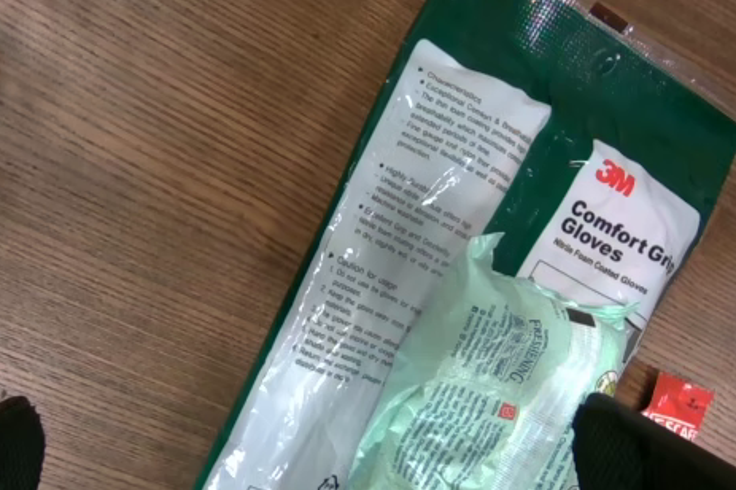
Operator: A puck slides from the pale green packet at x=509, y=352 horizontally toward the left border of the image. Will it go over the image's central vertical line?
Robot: Yes
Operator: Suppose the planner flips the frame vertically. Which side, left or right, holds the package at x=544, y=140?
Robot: Right
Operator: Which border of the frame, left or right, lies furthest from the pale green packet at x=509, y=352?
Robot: Left
